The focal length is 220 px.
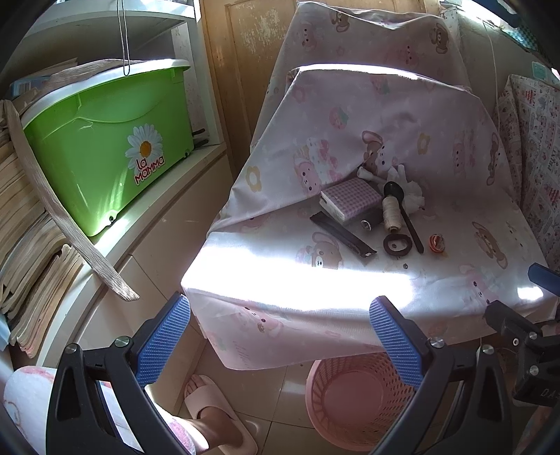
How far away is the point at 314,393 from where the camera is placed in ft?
1.013

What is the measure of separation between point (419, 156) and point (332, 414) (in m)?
0.585

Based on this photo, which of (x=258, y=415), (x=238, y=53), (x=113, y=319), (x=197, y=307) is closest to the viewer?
(x=197, y=307)

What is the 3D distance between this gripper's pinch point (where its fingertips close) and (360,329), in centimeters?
11.4

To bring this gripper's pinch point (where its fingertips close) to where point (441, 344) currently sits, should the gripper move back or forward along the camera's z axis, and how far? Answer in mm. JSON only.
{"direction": "back", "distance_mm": 73}

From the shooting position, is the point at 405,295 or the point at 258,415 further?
the point at 258,415

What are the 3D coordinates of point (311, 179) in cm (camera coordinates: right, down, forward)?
(4.5, -7.5, 28.6)

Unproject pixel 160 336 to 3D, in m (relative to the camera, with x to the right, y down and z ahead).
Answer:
(-0.051, 0.044, 0.075)

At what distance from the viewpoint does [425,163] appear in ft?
0.864

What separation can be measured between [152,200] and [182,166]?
0.159m

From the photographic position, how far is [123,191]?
33.3 cm

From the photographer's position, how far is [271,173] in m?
0.278

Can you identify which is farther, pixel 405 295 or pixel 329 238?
pixel 329 238

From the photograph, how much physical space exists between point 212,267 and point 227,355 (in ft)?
0.404

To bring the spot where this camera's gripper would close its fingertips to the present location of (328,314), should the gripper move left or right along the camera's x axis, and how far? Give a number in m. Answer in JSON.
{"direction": "right", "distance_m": 0.047}

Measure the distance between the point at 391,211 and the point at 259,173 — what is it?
0.180 meters

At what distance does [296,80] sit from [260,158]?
128mm

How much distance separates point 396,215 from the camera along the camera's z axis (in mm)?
242

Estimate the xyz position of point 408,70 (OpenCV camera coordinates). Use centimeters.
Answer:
(30.0, -37.5, 31.6)

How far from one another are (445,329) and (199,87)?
0.705 meters

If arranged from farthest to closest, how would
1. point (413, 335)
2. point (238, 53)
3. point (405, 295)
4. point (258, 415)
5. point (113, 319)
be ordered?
point (238, 53) → point (258, 415) → point (113, 319) → point (405, 295) → point (413, 335)

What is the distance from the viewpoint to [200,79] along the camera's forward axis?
17.50 inches

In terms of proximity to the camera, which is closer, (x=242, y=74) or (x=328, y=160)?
(x=328, y=160)

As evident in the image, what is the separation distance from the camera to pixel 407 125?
0.235m

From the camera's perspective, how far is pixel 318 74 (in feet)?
0.772

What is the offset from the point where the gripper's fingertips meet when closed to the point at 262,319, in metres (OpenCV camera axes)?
(-0.018, 0.063, 0.100)

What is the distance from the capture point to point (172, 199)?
0.414 metres
